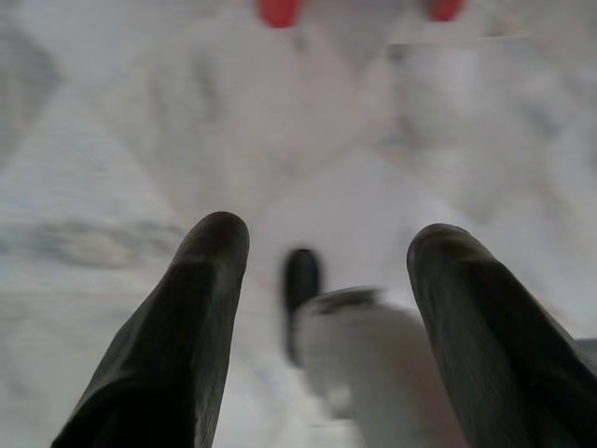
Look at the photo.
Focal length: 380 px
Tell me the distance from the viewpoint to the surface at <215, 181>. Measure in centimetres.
62.8
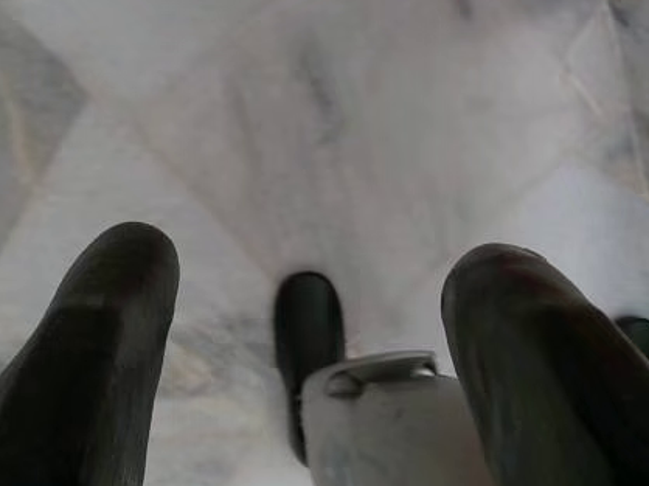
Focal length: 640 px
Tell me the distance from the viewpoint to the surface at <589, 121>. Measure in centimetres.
68.1
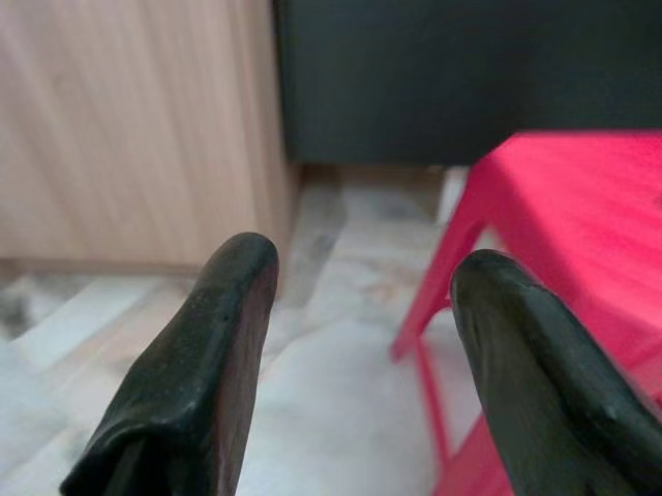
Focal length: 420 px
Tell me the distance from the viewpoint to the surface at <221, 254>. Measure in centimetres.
9.2
